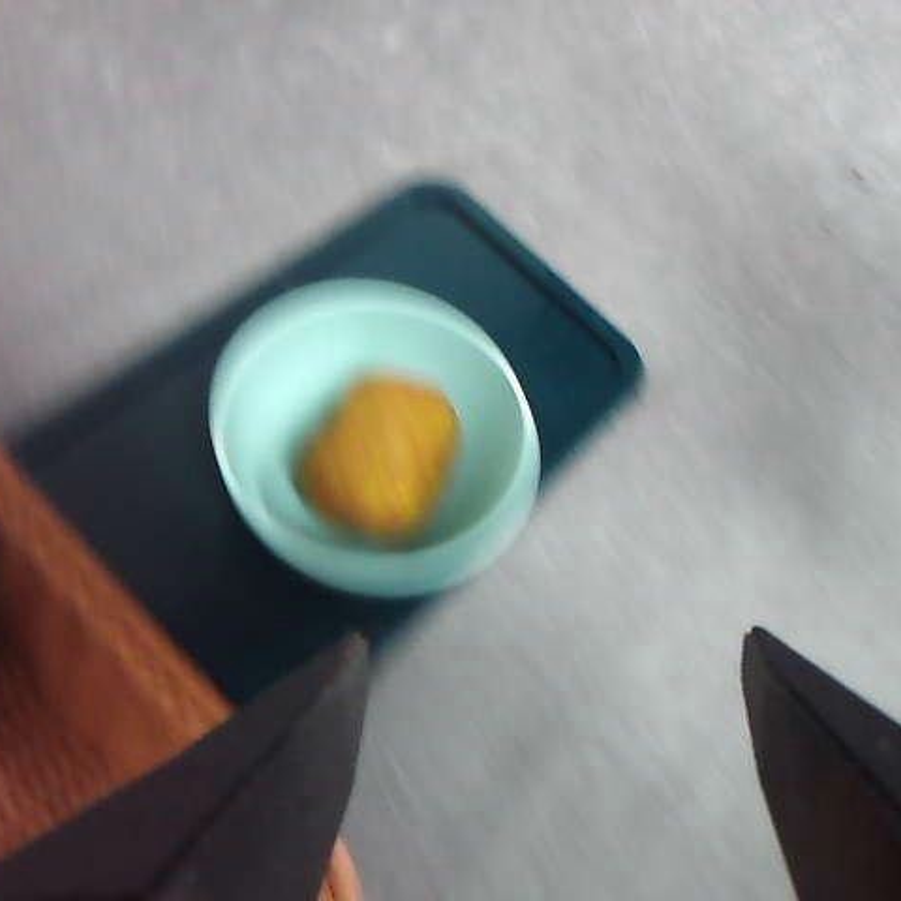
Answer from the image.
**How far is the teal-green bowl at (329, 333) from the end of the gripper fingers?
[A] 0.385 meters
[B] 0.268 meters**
B

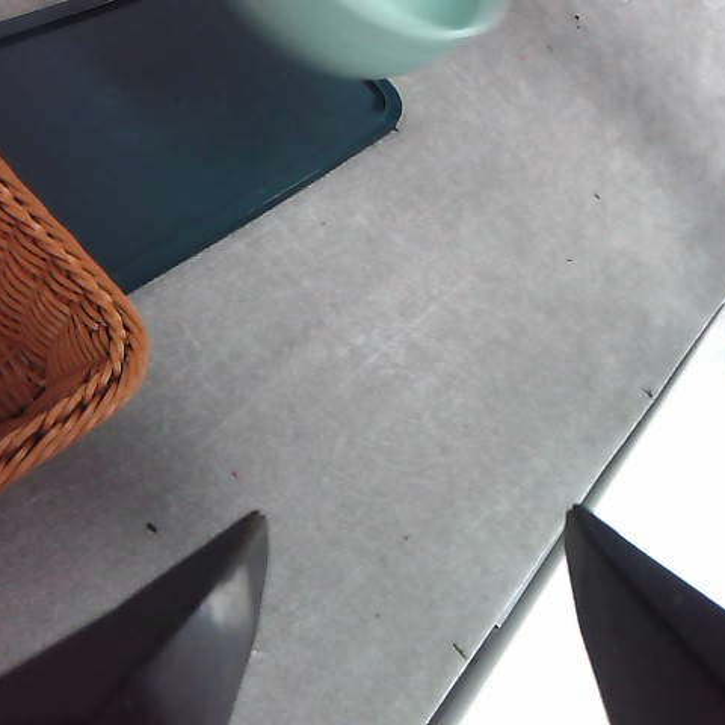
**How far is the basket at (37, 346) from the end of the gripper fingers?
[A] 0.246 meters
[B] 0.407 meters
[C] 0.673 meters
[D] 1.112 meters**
A

